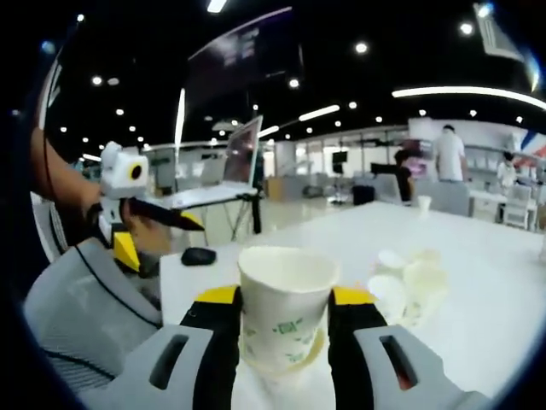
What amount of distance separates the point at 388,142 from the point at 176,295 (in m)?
6.155

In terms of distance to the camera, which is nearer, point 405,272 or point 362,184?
point 405,272

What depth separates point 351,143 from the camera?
544.2 cm

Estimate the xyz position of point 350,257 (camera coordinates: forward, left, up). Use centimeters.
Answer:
(41.7, -17.1, -12.4)

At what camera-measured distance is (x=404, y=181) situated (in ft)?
5.944

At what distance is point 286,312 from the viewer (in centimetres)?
8.3

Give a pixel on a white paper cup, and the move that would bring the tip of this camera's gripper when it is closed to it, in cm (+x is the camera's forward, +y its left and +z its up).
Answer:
[281,312], offset (-4.4, 1.1, 0.1)

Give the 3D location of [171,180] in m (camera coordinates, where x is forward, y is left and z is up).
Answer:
(5.443, 3.844, 0.956)

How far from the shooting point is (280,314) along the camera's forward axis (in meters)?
0.084

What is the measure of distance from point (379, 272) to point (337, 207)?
4665mm

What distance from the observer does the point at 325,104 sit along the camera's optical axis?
13.601ft

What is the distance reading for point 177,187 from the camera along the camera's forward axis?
551.4cm

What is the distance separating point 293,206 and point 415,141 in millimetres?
3531

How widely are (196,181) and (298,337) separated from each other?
6.432 meters

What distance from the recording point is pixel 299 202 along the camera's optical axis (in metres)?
5.488

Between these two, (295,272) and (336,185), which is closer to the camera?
(295,272)

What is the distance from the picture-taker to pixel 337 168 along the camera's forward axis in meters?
4.640

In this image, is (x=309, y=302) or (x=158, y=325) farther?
(x=158, y=325)
